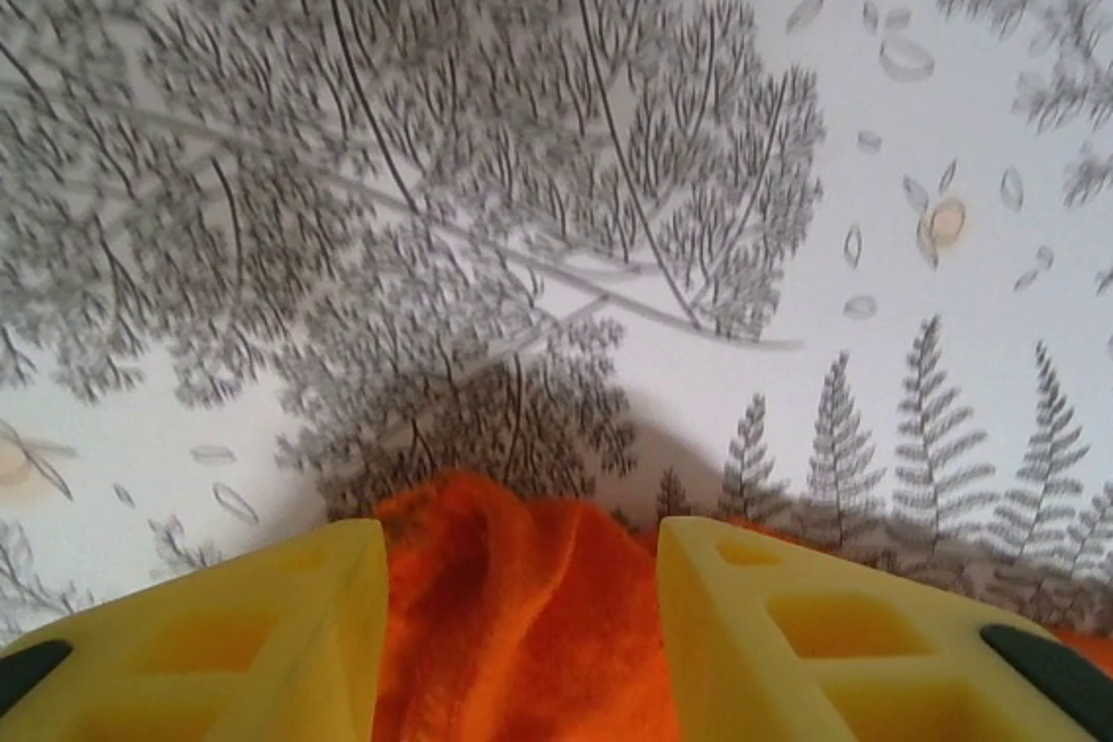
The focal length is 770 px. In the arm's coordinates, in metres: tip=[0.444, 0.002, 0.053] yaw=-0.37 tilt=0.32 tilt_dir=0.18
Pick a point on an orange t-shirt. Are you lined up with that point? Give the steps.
Orange t-shirt: pixel (513, 627)
Spot straight below the gripper: (480, 459)
Gap right in the picture ≈ 0.002 m
Gap up in the picture ≈ -0.021 m
Picture right, in the arm's axes = (cos(yaw), sin(yaw)) = (cos(-0.37), sin(-0.37)) = (0.932, -0.362)
Picture up, in the arm's axes = (-sin(yaw), cos(yaw)) = (0.362, 0.932)
Move = gap right × picture right + gap up × picture up = 0.002 × (0.932, -0.362) + (-0.021) × (0.362, 0.932) = (-0.006, -0.020) m
Target = tip + move = (0.444, 0.002) + (-0.006, -0.020) = (0.438, -0.018) m
Distance to move = √((-0.006)² + (-0.020)²) = 0.021 m
Lined up (within 0.02 m)? 0.021 ≥ 0.02, so no
